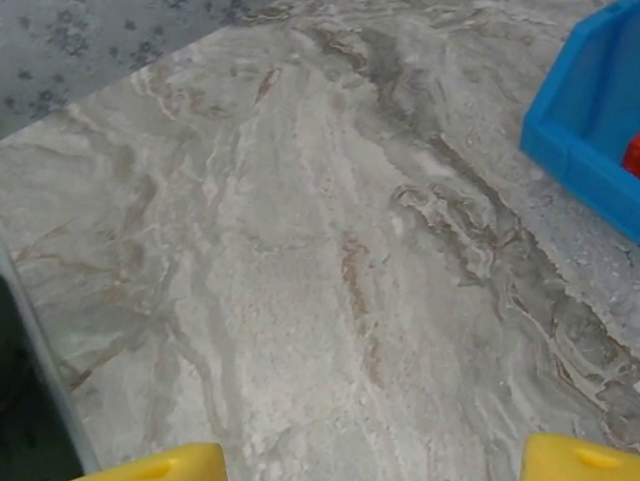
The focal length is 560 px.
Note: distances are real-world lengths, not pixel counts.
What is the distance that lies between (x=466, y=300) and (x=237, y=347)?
15.8cm

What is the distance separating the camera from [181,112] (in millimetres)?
530

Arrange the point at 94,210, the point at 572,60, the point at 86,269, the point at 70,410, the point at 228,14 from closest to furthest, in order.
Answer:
the point at 572,60
the point at 70,410
the point at 86,269
the point at 94,210
the point at 228,14

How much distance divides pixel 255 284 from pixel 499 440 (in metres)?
0.195

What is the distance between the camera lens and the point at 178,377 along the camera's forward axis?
1.227 feet

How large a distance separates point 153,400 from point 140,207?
0.169 meters

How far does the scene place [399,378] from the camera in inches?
13.60

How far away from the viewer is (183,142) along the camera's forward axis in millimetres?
506

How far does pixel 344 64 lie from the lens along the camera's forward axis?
53.2cm

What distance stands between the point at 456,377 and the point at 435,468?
57 mm

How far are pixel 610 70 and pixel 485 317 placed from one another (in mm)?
194

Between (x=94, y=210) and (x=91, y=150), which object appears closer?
(x=94, y=210)

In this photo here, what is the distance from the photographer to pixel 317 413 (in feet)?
1.124

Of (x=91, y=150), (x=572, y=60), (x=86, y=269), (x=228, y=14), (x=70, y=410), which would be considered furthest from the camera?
(x=228, y=14)

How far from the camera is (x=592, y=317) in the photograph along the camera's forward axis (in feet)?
1.129

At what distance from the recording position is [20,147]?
0.539m

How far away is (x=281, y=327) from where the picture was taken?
1.252ft

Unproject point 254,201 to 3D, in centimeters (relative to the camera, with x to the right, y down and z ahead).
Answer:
(-5.2, -3.0, 45.2)

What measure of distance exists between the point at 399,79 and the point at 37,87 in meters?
0.374

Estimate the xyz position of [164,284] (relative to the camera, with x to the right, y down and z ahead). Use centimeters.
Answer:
(-11.3, 3.3, 41.9)

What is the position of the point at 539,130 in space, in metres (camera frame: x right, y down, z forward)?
(0.151, -0.076, 0.373)

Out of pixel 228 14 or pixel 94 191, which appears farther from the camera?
pixel 228 14
